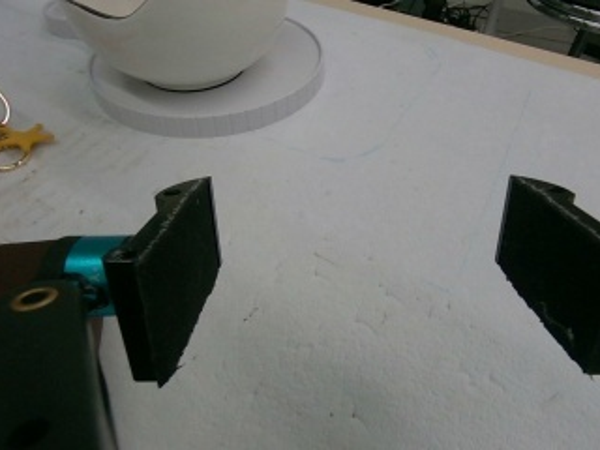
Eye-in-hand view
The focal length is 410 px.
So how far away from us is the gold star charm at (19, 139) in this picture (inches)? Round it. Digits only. 10
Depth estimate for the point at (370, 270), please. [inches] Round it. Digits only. 7
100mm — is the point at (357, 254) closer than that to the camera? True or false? false
